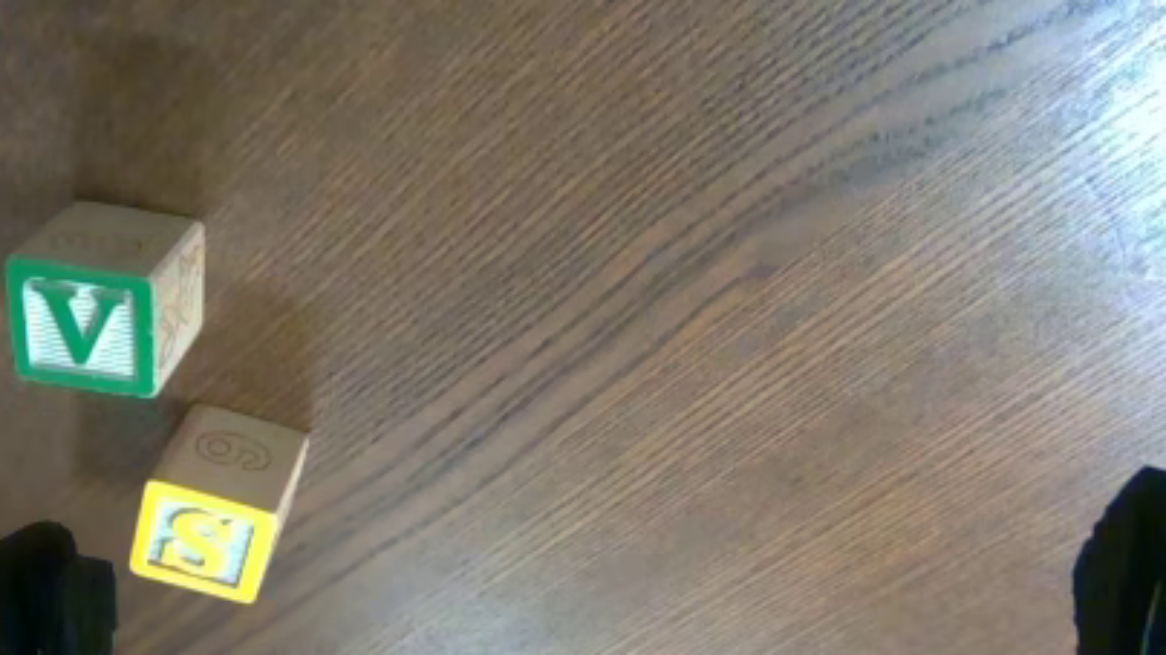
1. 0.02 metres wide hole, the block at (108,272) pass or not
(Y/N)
N
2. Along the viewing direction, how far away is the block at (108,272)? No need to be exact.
0.19 metres
